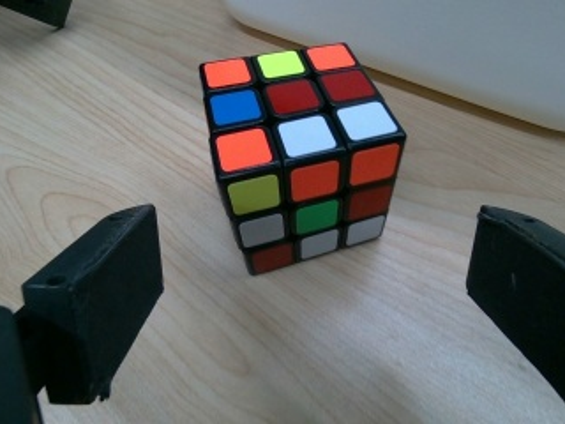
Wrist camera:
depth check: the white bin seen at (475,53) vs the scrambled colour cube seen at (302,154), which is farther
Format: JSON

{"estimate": "white bin"}

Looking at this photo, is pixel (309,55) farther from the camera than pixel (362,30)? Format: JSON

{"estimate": false}

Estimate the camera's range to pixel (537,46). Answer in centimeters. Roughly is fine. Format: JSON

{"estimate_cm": 16}

